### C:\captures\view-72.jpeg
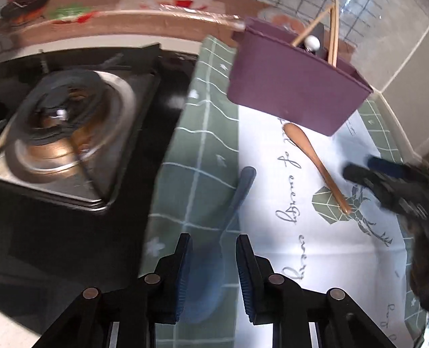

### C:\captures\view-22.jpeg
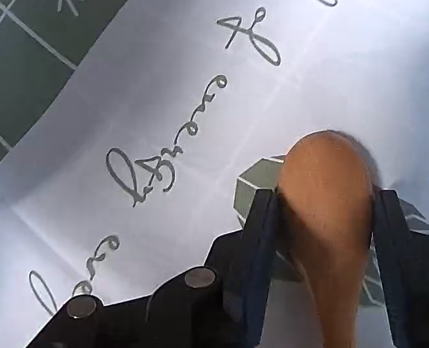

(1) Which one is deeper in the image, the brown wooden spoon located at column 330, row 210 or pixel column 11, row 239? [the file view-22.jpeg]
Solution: Pixel column 11, row 239.
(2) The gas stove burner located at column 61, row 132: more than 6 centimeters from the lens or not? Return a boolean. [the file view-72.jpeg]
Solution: True
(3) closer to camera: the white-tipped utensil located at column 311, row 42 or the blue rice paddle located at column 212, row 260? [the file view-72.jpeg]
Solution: The blue rice paddle.
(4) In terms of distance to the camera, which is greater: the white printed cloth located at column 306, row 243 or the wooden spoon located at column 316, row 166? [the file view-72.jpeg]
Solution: The wooden spoon.
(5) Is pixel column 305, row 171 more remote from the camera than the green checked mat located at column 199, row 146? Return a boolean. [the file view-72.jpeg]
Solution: True
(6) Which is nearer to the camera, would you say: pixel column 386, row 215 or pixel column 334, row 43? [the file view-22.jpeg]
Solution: Pixel column 386, row 215.
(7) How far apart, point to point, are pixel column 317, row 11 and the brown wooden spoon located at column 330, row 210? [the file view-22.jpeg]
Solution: 8.2 centimeters.
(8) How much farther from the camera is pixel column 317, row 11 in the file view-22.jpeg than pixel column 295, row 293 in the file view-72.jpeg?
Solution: 8.2 centimeters.
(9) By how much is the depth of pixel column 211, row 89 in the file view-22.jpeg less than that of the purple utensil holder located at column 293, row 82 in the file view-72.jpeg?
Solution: 7.3 centimeters.
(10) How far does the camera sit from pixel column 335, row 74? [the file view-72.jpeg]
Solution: 19.6 centimeters.
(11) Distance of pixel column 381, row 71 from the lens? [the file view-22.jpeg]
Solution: 13.3 centimeters.
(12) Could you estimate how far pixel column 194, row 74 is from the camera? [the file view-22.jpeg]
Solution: 15.2 centimeters.
